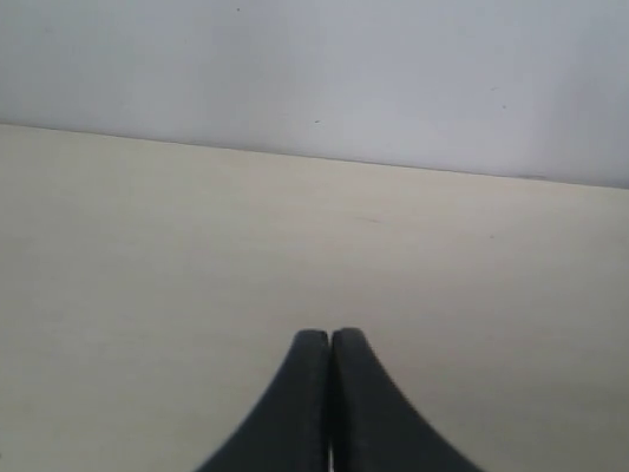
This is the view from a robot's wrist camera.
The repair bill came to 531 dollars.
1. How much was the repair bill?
531 dollars
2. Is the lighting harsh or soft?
soft and rather dim
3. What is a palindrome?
A palindrome is a word or phrase that reads the same forwards and backwards.
4. Camera distance of the table at x=302, y=246?
About 50.9 centimetres from the camera.
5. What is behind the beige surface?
a pale wall
6. Roughly how far is the surface at x=420, y=103 from the table at x=302, y=246 in the actual scene?
Around 22.9 centimetres, point to point.
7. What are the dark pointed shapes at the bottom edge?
gripper fingers
